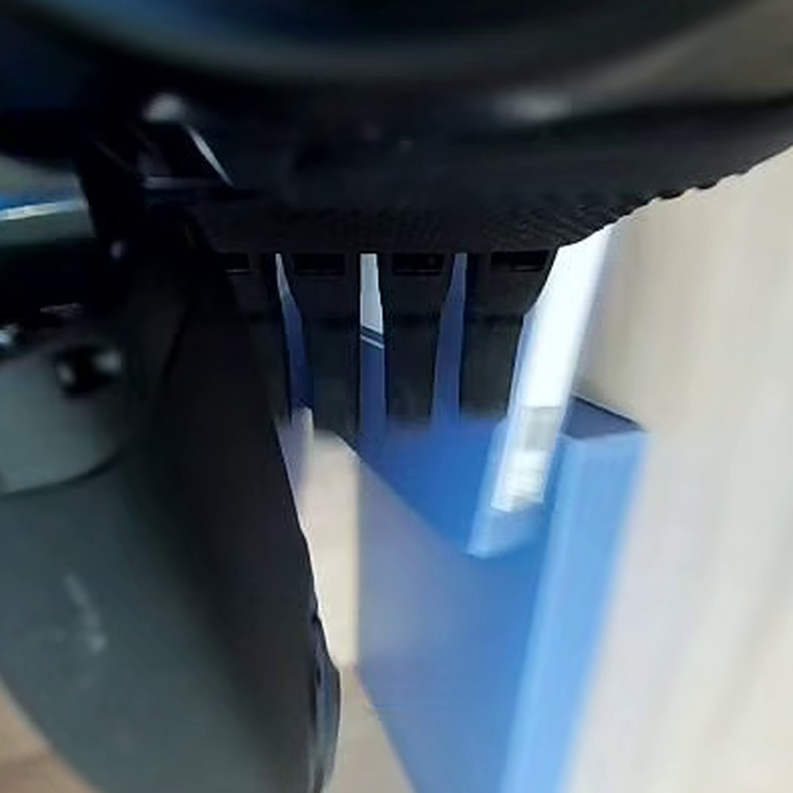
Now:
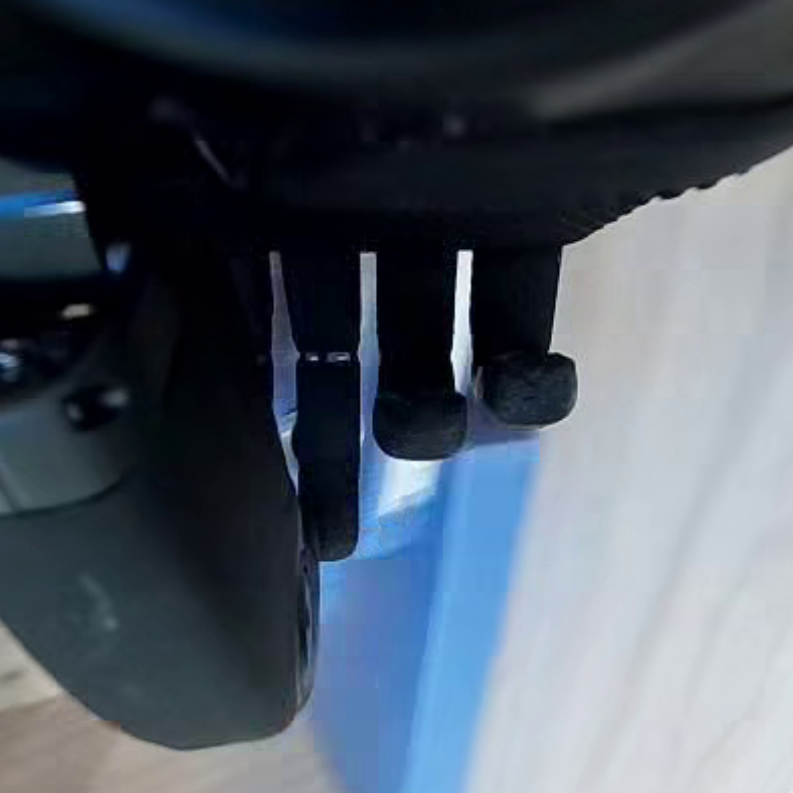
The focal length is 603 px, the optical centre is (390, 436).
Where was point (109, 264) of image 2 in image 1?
on the gripper
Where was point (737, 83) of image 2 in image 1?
on the gripper
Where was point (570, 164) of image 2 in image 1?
on the gripper
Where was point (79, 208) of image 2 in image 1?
on the gripper
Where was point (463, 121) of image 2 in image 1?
on the gripper
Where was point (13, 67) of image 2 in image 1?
on the gripper
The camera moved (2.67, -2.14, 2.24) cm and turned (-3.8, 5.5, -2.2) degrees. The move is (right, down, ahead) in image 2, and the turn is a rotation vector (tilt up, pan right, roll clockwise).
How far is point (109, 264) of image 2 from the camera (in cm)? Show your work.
Same point in image 1: it moves with the camera, so can't triangulate
Depth by eye ~ 4.5 cm
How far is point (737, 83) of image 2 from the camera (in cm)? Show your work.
Same point in image 1: it moves with the camera, so can't triangulate
Depth by eye ~ 5.0 cm
